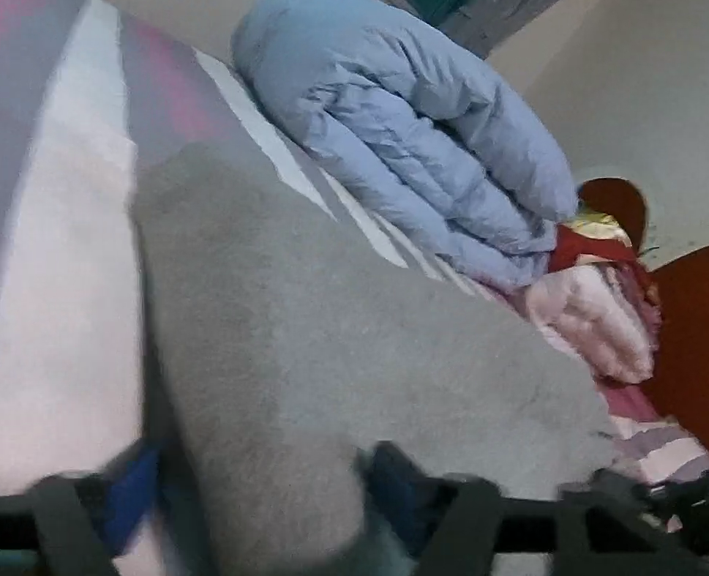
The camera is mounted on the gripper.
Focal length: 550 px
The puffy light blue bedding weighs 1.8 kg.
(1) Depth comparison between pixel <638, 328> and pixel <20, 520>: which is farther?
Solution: pixel <638, 328>
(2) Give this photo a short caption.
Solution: Bedding and grey fabric on a bed
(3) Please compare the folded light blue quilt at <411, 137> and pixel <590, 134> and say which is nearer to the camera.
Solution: the folded light blue quilt at <411, 137>
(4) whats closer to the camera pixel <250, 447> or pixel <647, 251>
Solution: pixel <250, 447>
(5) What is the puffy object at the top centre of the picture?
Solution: It is a folded light blue quilt.
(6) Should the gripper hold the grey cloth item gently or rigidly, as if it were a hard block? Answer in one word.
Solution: Gently
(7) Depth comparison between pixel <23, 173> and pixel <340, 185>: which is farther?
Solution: pixel <340, 185>
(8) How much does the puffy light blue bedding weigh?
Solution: It weighs 1.8 kg.
